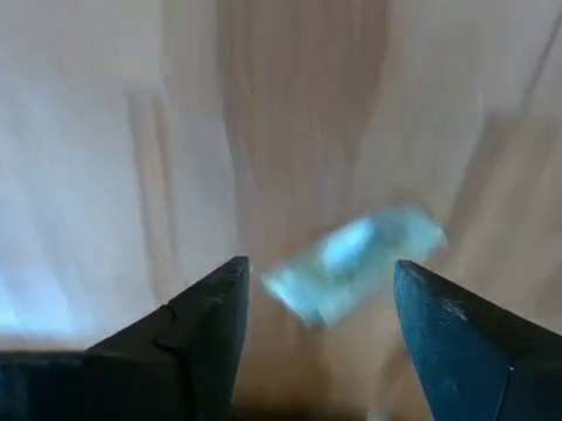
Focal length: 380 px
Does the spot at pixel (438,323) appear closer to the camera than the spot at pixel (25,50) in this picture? Yes.
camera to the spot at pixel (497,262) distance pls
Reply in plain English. 5 inches.
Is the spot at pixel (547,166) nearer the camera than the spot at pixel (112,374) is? No.
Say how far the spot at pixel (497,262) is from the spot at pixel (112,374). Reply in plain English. They're about 5 inches apart.
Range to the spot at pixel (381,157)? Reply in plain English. Its depth is about 4 inches.
